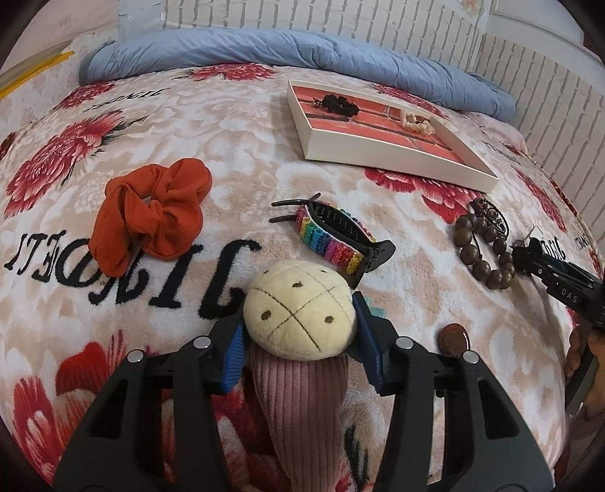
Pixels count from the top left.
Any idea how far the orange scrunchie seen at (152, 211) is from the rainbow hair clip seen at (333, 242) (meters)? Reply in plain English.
The distance of the orange scrunchie seen at (152, 211) from the rainbow hair clip seen at (333, 242) is about 0.11 meters.

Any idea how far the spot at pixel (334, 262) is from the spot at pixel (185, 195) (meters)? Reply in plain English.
The distance of the spot at pixel (334, 262) from the spot at pixel (185, 195) is about 0.11 meters.

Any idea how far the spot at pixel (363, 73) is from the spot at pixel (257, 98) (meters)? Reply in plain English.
The distance of the spot at pixel (363, 73) from the spot at pixel (257, 98) is about 0.56 meters.

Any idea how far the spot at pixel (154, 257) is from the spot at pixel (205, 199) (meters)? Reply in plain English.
The distance of the spot at pixel (154, 257) from the spot at pixel (205, 199) is about 0.06 meters.

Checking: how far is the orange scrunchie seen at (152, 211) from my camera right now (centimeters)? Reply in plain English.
Relative to the camera, the orange scrunchie seen at (152, 211) sits at a depth of 11 centimeters.

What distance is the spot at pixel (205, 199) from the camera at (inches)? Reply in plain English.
Seen from the camera, the spot at pixel (205, 199) lies at a depth of 7 inches.

